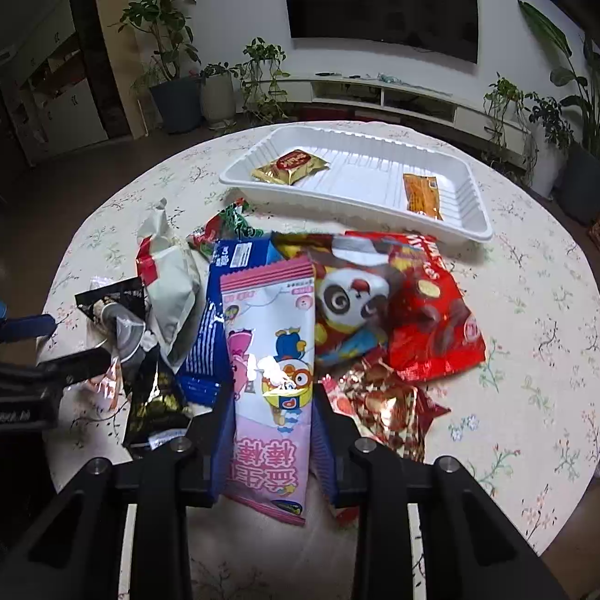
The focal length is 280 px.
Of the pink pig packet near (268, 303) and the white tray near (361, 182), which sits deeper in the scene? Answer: white tray
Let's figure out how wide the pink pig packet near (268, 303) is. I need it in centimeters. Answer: 3.1
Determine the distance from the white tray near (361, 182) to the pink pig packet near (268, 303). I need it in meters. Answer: 0.249
